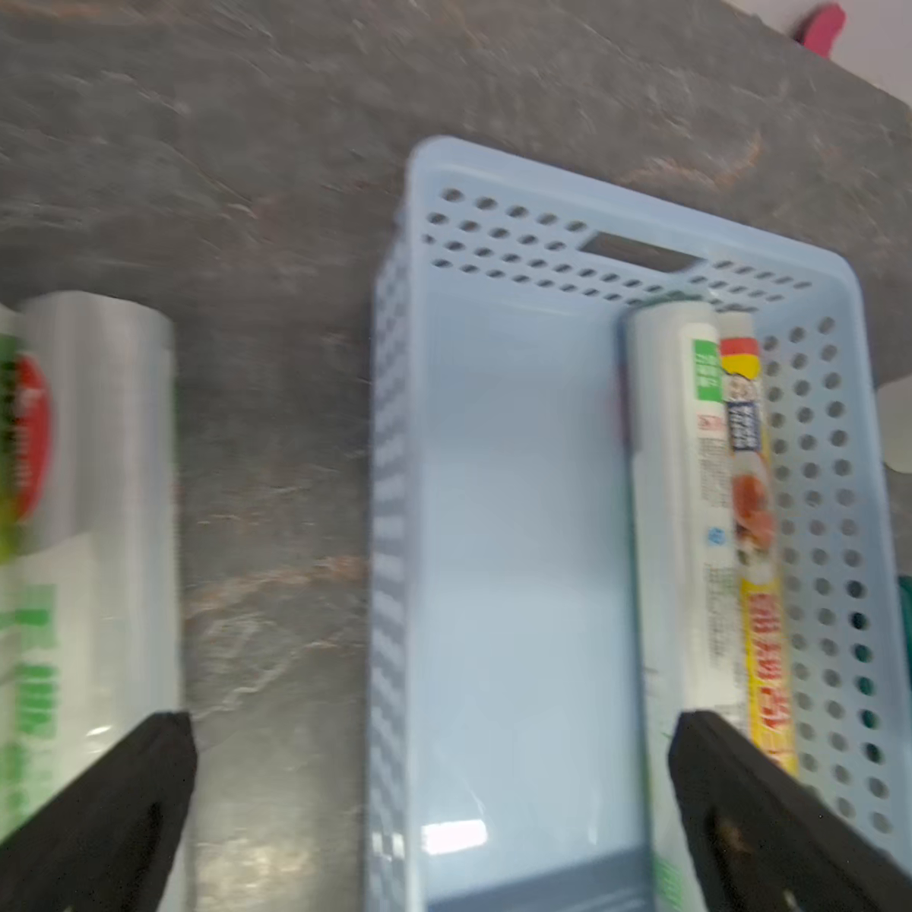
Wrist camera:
Input: how much do we shift the wrist sideways to center the fingers on the basket at 524,502
I need it in centimeters.
Output: right by 5.6 cm
Input: 30 cm forward along the gripper axis — would that still leave it short of the basket at 524,502?
Output: no
